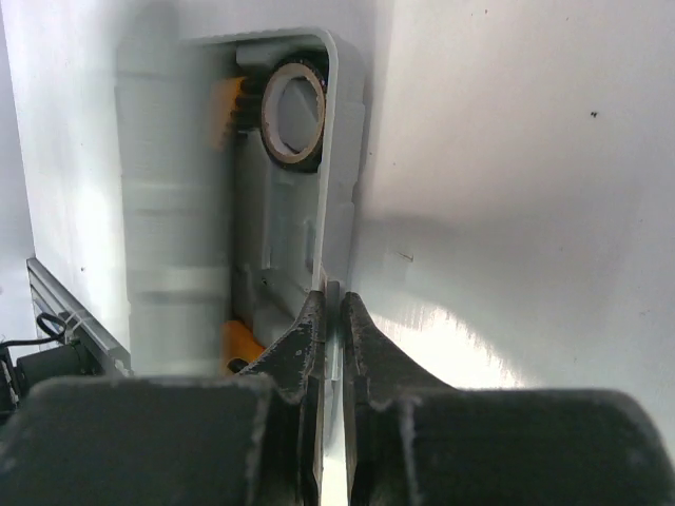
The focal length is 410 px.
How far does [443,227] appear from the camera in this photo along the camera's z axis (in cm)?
14.4

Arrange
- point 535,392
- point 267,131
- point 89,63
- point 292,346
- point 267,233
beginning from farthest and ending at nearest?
point 89,63 → point 267,233 → point 267,131 → point 292,346 → point 535,392

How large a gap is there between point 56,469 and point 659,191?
0.127 meters

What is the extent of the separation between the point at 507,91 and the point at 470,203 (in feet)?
0.117

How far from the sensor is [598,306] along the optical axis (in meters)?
0.114

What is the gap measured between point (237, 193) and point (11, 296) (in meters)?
0.672

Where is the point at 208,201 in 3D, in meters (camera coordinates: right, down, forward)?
(-0.073, -0.028, 0.227)

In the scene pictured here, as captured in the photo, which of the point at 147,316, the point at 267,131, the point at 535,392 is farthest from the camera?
the point at 147,316

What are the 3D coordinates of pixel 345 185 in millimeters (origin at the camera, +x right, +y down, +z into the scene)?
(2, -26, 159)

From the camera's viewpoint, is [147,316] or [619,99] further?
[147,316]

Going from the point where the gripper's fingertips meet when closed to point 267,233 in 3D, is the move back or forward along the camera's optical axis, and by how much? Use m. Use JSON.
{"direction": "forward", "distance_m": 0.049}

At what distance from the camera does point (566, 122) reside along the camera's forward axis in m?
0.113

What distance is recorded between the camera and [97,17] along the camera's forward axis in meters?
0.324

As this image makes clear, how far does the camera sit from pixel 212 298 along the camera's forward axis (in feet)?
0.778

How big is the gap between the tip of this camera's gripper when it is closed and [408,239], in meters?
0.035

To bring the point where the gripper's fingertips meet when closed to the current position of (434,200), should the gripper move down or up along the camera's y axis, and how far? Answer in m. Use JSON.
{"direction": "up", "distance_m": 0.035}

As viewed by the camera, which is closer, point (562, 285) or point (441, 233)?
point (562, 285)

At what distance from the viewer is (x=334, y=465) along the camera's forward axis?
0.200 meters

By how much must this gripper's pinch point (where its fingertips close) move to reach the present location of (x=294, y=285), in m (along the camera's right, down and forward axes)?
(-0.019, -0.002, 0.042)

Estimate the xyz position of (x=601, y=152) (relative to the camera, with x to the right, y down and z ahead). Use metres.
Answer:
(0.069, -0.027, 0.108)

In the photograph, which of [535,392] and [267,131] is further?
[267,131]

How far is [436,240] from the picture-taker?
0.146 metres

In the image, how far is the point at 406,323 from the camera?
0.161 m

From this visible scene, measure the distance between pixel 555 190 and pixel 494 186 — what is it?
18mm

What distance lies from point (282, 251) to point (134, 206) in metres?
0.104

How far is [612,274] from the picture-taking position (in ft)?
0.364

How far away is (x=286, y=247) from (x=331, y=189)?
0.048 meters
